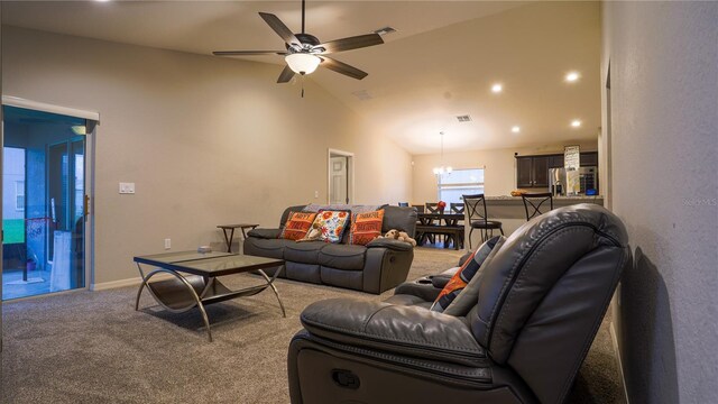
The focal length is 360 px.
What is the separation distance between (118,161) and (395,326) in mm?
4342

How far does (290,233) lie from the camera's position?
15.0 feet

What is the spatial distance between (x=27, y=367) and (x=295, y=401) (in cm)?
188

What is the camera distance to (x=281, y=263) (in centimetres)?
294

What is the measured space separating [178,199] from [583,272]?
190 inches

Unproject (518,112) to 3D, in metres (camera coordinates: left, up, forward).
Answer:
(-3.23, 1.80, 7.24)

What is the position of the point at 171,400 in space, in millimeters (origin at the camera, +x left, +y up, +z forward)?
(903, -951, 1724)

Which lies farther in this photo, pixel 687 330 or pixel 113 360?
pixel 113 360

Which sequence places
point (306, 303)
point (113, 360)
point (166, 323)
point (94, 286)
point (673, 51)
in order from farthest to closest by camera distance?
point (94, 286) → point (306, 303) → point (166, 323) → point (113, 360) → point (673, 51)

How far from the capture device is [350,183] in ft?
25.4

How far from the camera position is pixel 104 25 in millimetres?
3688

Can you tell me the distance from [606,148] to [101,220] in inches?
199

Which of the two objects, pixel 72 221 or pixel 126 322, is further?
pixel 72 221

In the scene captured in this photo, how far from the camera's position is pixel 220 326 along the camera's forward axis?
270 centimetres

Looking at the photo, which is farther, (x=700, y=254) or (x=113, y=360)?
(x=113, y=360)

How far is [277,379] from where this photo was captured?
1908 millimetres

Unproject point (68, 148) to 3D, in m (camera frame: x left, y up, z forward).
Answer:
(3.19, 0.59, 3.94)

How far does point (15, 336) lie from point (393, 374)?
2.99m

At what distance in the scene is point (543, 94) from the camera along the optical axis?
21.1 feet

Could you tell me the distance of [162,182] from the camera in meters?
4.54

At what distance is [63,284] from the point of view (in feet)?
12.7

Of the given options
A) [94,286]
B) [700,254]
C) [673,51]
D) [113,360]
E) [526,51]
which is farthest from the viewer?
[526,51]

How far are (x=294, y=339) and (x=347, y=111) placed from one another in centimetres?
680
